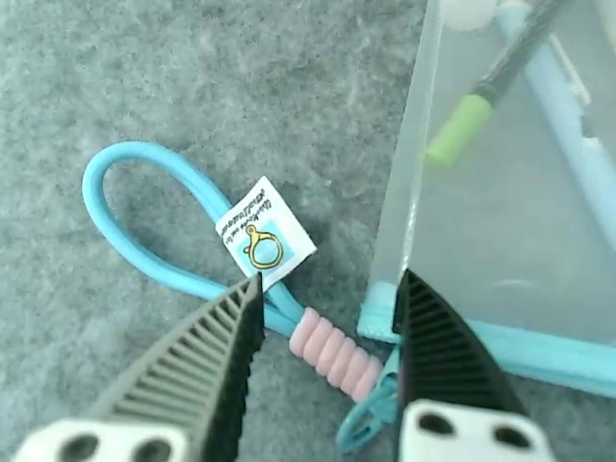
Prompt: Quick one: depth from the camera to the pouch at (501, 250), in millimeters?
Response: 153 millimeters.

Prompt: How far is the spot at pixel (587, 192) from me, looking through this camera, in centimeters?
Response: 15.6 centimeters.

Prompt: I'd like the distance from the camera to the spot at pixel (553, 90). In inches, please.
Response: 6.6 inches.

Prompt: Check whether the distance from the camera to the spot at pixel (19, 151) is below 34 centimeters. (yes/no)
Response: Yes.

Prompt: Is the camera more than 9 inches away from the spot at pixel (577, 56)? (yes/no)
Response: No.

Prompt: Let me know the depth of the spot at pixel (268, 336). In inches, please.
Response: 6.0 inches.

